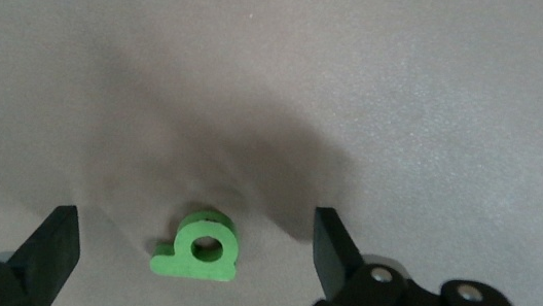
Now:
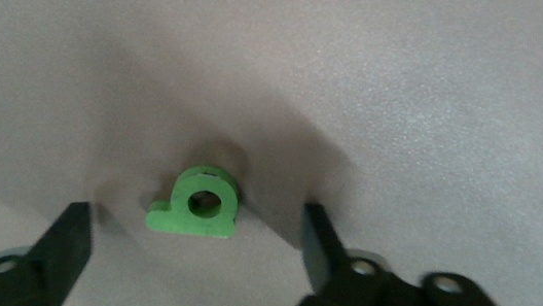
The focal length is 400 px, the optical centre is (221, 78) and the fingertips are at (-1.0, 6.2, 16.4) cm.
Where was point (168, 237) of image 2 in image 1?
[171, 279]
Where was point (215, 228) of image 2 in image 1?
[216, 271]
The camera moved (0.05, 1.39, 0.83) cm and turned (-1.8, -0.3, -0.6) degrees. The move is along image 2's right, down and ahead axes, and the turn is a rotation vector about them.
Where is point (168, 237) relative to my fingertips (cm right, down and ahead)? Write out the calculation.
Same point in image 1: (171, 279)
Lens distortion: small
With the camera's turn undone = (171, 279) rotated by (1.8, 0.3, 0.6) degrees = (172, 263)
Disparity in y = 263 - 237 = 26 px
Pixels from centre = 263 - 78 = 185 px
Depth = (focal length * move down - pixels from centre * move ahead) / disparity = (400 * 1.39 - 185 * 0.83) / 26 = (556 - 153.55) / 26 = 402.45 / 26 = 15.5 cm
Right of the camera = (x - centre x) * depth / focal length = (168 - 221) * 15.5 / 400 = -2.1 cm
Down from the camera = (y - centre y) * depth / focal length = (237 - 78) * 15.5 / 400 = 6.2 cm
Offset = (right, down, depth) - fingertips = (-2.1, 6.2, 15.5) - (-1.0, 6.2, 16.4) = (-1.1, 0.0, -0.9) cm
If I closed now, would that point be between the fingertips? yes
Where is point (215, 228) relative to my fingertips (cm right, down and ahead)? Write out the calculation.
Same point in image 1: (216, 271)
Lens distortion: small
With the camera's turn undone = (216, 271) rotated by (1.8, 0.3, 0.6) degrees = (216, 256)
Disparity in y = 256 - 228 = 28 px
Pixels from centre = 256 - 78 = 178 px
Depth = (focal length * move down - pixels from centre * move ahead) / disparity = (400 * 1.39 - 178 * 0.83) / 28 = (556 - 147.74) / 28 = 408.26 / 28 = 14.6 cm
Right of the camera = (x - centre x) * depth / focal length = (215 - 221) * 14.6 / 400 = -0.2 cm
Down from the camera = (y - centre y) * depth / focal length = (228 - 78) * 14.6 / 400 = 5.5 cm
Offset = (right, down, depth) - fingertips = (-0.2, 5.5, 14.6) - (-1.0, 6.2, 16.4) = (0.8, -0.7, -1.8) cm
If I closed now, would that point be between the fingertips? yes
